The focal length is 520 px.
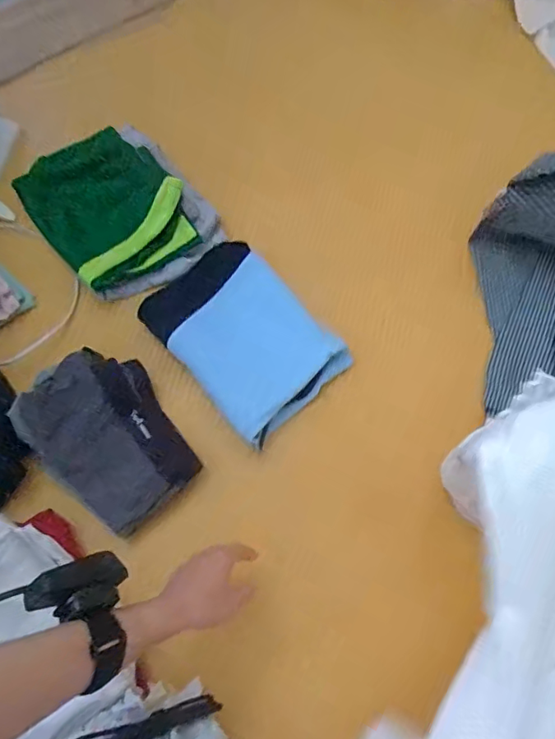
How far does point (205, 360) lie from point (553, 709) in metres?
0.55

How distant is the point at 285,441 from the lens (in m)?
0.68

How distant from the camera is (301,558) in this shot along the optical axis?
603 mm

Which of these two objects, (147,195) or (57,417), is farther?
(147,195)

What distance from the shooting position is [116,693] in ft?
1.73

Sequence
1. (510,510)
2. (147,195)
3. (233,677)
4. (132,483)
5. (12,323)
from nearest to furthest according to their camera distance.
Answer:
(510,510) → (233,677) → (132,483) → (12,323) → (147,195)

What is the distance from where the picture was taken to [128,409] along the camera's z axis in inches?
27.36

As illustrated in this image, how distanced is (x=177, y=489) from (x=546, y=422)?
0.43 meters

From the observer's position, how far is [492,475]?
47.5cm

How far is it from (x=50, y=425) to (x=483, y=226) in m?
0.65

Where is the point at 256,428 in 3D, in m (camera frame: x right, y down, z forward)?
(-0.026, 0.077, 0.678)

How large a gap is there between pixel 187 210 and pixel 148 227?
6.4 centimetres

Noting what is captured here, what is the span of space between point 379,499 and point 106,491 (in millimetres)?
341

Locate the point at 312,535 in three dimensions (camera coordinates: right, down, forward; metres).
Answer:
(0.041, 0.198, 0.609)

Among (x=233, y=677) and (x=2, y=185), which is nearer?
(x=233, y=677)

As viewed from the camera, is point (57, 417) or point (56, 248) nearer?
point (57, 417)

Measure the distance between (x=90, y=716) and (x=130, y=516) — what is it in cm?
21.2

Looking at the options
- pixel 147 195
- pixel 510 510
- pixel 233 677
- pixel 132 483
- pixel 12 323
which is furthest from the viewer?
pixel 147 195

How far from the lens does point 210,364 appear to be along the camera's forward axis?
71.6cm

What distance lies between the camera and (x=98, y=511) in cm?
65.5

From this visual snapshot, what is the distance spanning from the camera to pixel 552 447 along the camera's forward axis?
474 millimetres

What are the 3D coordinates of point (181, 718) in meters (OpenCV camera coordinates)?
(-0.097, 0.353, 0.513)

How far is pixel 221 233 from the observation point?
0.81m
